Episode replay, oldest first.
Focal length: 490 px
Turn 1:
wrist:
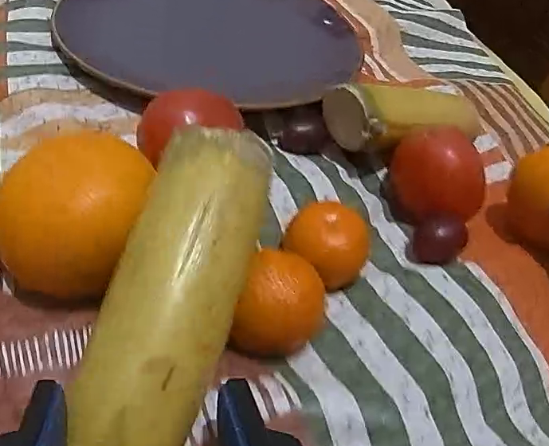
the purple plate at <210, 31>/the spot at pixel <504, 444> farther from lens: purple plate at <210, 31>
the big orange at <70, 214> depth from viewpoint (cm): 14.1
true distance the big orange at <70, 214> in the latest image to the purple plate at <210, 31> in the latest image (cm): 19.7
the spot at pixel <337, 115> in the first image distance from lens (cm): 23.9
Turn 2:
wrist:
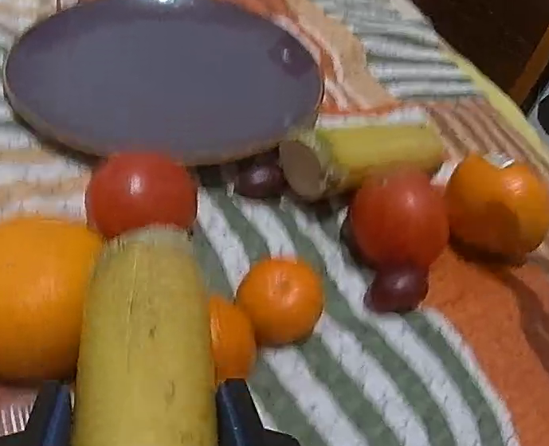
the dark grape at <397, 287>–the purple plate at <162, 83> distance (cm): 17.8
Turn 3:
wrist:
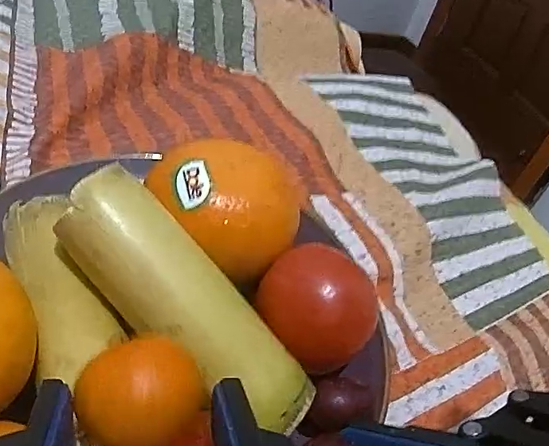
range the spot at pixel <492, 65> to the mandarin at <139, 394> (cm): 210.9
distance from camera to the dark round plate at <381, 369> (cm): 19.0
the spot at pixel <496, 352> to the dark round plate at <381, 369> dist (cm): 9.5
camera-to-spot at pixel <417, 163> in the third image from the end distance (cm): 22.0
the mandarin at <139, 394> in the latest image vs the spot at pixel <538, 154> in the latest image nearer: mandarin at <139, 394> in the latest image
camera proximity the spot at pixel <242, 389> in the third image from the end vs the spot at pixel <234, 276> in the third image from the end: spot at pixel <242, 389> in the third image from the end
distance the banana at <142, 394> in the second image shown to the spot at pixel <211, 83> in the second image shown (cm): 23.0
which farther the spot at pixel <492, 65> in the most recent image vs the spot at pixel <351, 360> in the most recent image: spot at pixel <492, 65> in the most recent image
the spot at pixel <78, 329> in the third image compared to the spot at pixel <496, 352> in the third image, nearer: spot at pixel <78, 329> in the third image
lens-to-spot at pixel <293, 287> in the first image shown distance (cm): 15.4
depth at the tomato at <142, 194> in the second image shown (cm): 18.4
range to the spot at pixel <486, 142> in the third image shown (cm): 193.3
